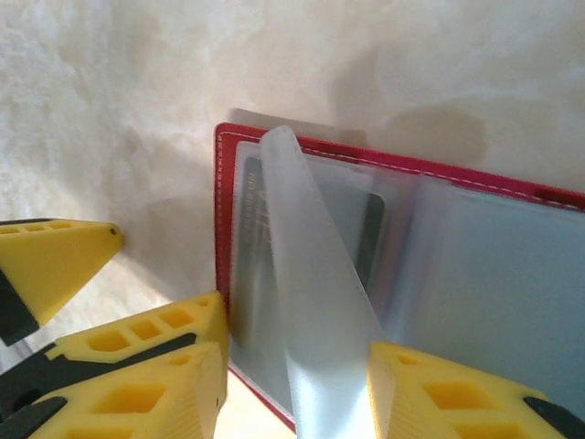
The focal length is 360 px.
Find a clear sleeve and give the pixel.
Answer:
(311, 266)

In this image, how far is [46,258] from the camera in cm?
18.1

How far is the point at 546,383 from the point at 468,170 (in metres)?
0.052

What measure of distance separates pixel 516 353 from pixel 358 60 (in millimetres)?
85

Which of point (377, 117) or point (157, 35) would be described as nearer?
point (377, 117)

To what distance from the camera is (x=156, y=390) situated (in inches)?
2.76

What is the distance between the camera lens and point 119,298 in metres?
0.229

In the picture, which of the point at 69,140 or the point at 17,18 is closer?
the point at 69,140

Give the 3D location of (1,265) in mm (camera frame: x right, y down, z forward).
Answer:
(-137, 20, 167)

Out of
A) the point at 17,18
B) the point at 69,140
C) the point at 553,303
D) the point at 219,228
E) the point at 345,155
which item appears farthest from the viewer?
the point at 17,18

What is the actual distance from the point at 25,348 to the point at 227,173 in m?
0.455

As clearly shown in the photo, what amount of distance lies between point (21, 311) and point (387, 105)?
0.196 m

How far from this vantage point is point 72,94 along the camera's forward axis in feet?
0.733

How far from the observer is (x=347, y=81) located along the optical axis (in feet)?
0.337

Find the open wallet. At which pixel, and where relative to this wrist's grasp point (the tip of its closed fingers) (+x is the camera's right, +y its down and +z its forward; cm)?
(224, 229), offset (-2.8, -3.3, 4.9)

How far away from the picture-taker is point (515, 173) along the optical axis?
0.080 m

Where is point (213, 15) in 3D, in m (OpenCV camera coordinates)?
(-0.029, -0.077, 0.133)

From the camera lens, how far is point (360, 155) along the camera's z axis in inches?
4.06

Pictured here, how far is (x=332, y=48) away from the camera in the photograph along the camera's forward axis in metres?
0.104
